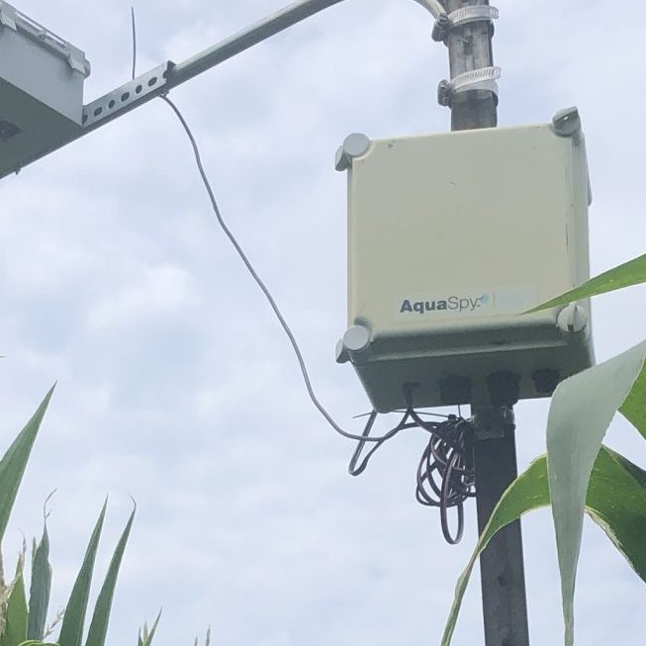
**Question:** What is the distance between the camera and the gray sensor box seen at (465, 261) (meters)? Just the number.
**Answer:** 2.190

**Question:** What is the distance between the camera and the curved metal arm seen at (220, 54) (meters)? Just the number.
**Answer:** 2.616

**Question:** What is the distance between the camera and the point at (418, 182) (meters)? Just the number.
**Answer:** 2.234

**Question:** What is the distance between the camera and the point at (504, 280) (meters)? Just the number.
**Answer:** 2.178

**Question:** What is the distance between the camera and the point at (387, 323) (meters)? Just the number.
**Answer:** 2.184

